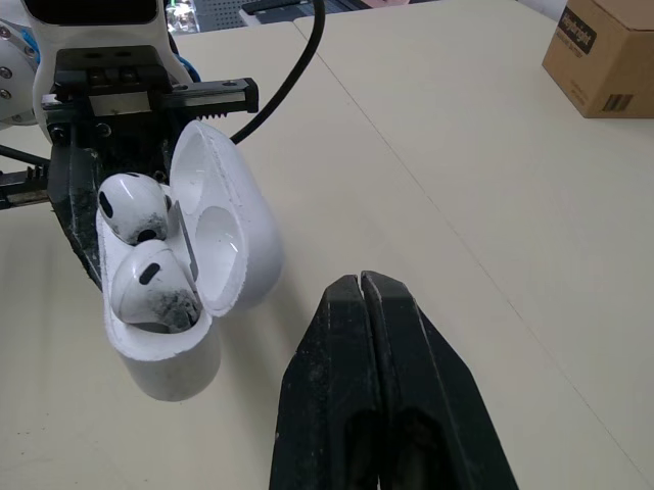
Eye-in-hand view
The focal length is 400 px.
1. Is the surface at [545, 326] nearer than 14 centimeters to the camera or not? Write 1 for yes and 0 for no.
0
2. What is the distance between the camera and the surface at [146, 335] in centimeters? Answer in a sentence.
The camera's distance to the surface at [146, 335] comes out to 8.1 centimeters.
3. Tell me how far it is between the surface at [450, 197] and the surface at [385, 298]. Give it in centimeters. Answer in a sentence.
The surface at [450, 197] and the surface at [385, 298] are 31.4 centimeters apart.
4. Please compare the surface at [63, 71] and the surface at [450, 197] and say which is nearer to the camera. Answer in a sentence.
Of the surface at [63, 71] and the surface at [450, 197], the one in front from the camera's view is the surface at [63, 71].
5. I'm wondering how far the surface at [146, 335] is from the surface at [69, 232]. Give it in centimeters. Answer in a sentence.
Measured point to point, the surface at [69, 232] and the surface at [146, 335] are 5.4 centimeters apart.
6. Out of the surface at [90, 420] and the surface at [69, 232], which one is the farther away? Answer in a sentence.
Of the surface at [90, 420] and the surface at [69, 232], the more remote from the camera is the surface at [90, 420].
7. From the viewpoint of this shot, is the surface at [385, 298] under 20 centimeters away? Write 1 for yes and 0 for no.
1
